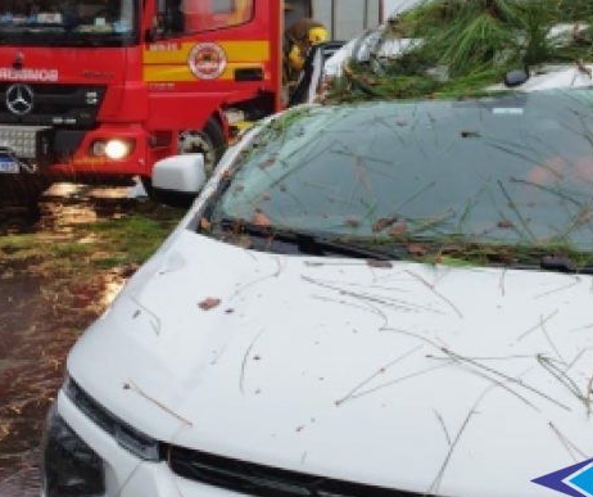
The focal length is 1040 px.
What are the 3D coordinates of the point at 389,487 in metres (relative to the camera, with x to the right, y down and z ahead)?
(0.19, 0.49, 2.14)

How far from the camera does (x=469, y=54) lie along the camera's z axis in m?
4.54

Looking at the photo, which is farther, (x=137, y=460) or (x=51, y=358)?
(x=51, y=358)

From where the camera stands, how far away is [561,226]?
10.4 feet

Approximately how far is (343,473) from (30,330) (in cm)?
459

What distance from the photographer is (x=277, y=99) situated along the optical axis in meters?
11.0

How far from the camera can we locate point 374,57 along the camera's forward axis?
4.80 metres

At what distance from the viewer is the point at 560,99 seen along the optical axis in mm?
3798

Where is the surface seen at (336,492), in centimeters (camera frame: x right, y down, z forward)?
(8, 51, 219)

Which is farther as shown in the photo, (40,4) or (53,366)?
(40,4)

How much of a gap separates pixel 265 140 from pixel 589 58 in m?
1.43

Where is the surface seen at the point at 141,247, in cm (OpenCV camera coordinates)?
(-132, -1, 883)

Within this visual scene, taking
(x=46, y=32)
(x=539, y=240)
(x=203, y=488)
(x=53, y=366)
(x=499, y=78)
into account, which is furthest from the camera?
(x=46, y=32)

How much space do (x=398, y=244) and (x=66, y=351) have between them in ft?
10.9

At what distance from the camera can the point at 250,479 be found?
7.36 ft

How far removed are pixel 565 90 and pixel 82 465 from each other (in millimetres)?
2314

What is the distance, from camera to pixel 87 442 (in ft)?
8.17

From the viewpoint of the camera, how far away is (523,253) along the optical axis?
307 centimetres

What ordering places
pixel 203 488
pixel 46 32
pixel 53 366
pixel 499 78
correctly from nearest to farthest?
pixel 203 488, pixel 499 78, pixel 53 366, pixel 46 32

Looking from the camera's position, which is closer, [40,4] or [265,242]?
[265,242]

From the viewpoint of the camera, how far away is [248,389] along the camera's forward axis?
2415 millimetres

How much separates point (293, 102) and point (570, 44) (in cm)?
291

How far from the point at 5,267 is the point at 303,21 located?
5120mm
